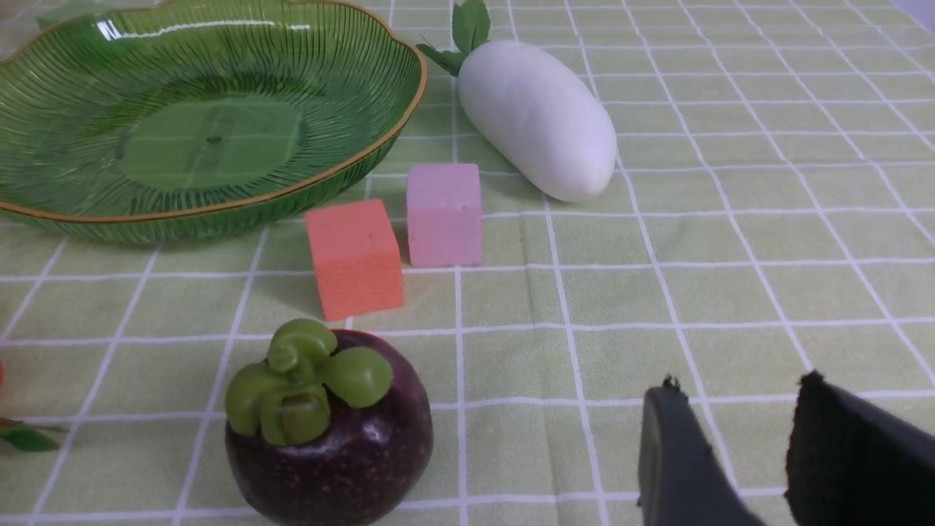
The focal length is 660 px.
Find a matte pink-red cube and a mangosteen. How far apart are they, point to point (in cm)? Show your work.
Matte pink-red cube: pixel (443, 187), depth ≈ 30.0 cm
Mangosteen: pixel (329, 435), depth ≈ 19.0 cm
Offset across the image ≈ 9.0 cm
Depth offset = 30.0 - 19.0 = 11.0 cm
Straight-line distance = √(offset across the image² + depth offset²) = √(9.0² + 11.0²) = 14.2 cm
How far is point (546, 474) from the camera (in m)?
0.237
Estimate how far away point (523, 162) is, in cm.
34.2
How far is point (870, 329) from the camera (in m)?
0.290
